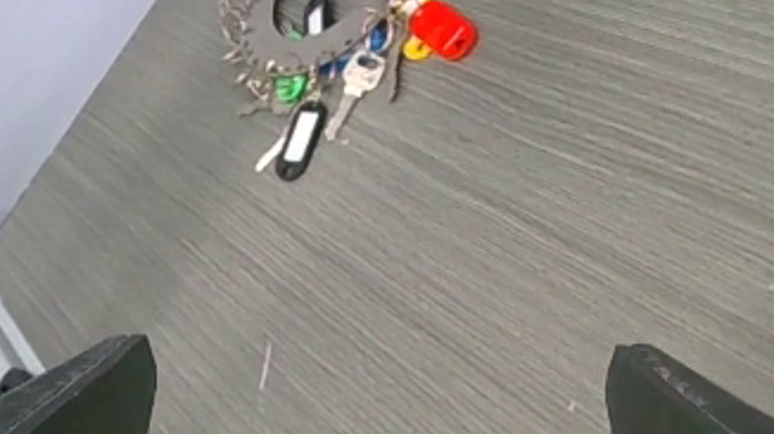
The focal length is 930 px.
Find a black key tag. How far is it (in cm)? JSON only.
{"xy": [305, 129], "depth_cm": 51.3}
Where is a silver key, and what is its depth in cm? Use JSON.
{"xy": [364, 74], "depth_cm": 50.3}
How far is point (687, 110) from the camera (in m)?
0.378
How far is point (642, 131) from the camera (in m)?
0.387
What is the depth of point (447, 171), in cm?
44.2
